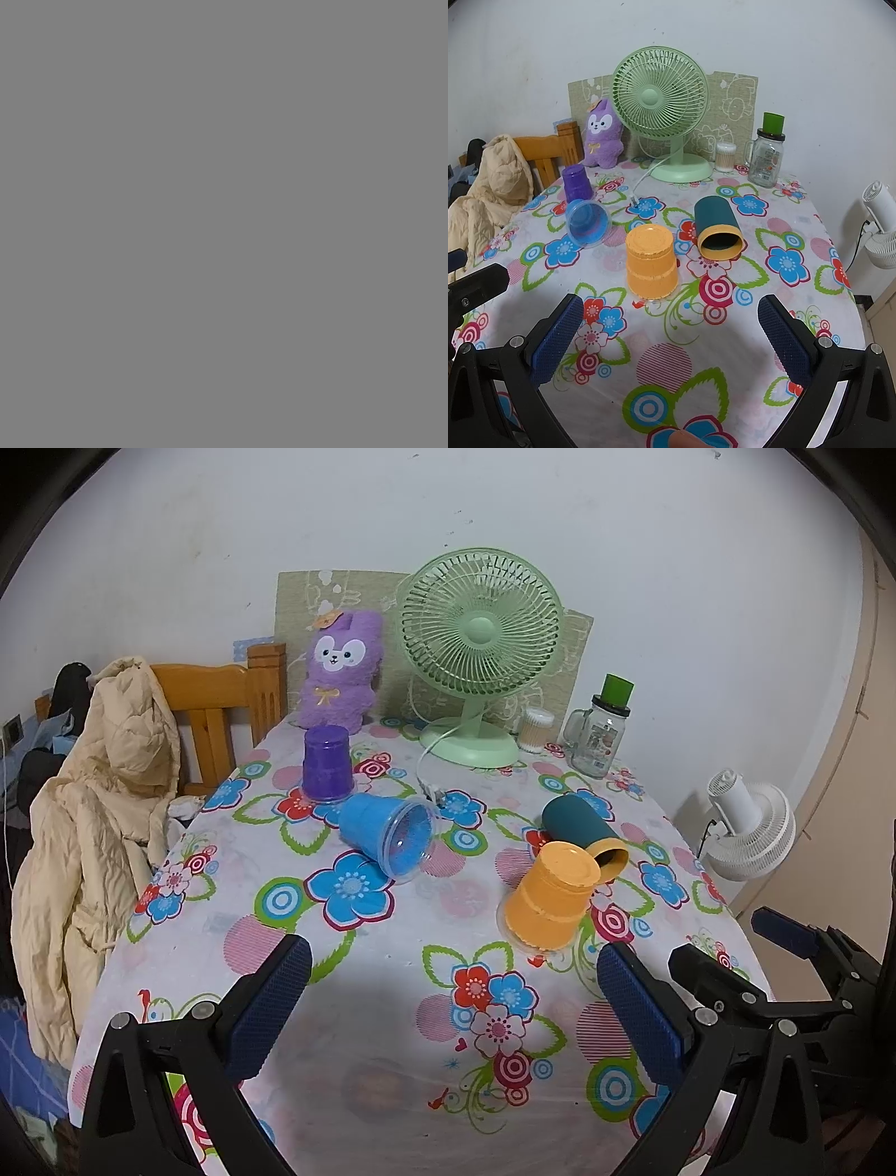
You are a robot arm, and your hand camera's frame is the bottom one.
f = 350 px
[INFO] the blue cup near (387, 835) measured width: 63mm
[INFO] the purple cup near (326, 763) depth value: 366mm
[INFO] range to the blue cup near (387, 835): 286mm
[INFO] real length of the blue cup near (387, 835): 92mm
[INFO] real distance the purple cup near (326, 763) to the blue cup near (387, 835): 144mm
